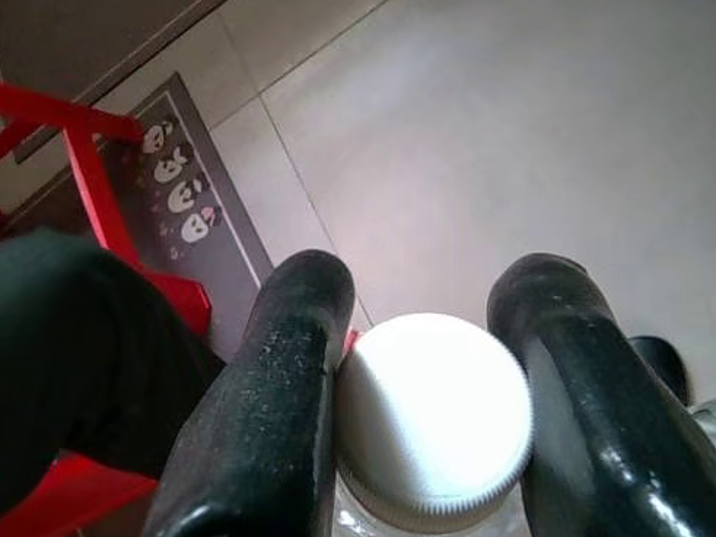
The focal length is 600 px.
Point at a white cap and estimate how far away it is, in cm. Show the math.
Location: (432, 396)
Edges: (433, 314), (433, 531)
Apparent size = 531 - 314 = 217 px
Physical size ~ 2.8 cm
Distance = focal length * physical size / apparent size = 600 * 2.8 / 217 = 7.7 cm
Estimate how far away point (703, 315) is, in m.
0.59
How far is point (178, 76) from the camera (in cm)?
88.8
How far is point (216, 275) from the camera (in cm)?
83.8
